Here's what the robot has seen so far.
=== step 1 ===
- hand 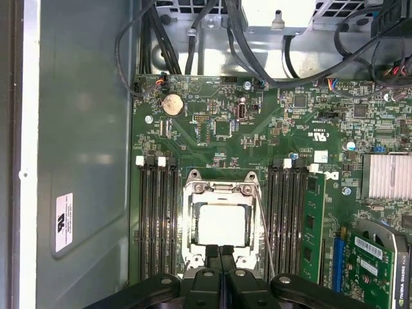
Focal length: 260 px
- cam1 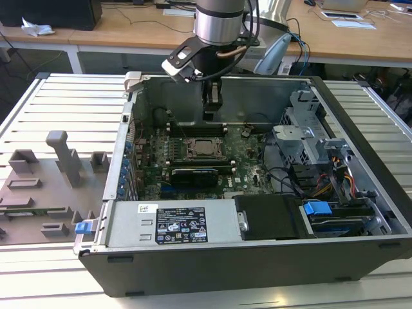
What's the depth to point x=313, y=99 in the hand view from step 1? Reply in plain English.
Maybe 9.7 inches.
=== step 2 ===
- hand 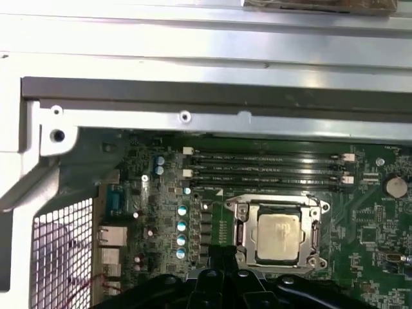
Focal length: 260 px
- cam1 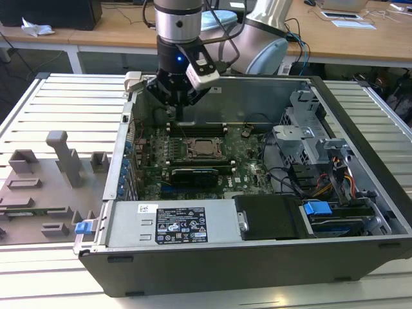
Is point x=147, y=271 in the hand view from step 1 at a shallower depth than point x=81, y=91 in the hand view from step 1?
no
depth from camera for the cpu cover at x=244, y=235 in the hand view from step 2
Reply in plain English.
9.5 inches, roughly.
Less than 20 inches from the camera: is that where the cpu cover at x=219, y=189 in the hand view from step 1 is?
yes
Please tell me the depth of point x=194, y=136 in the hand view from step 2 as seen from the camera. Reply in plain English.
Maybe 9.7 inches.
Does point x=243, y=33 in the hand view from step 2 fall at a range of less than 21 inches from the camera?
yes
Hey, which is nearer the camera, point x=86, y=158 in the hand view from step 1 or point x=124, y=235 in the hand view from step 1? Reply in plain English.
Point x=86, y=158 in the hand view from step 1, it seems.
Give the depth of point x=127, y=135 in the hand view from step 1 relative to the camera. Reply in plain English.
About 9.6 inches.
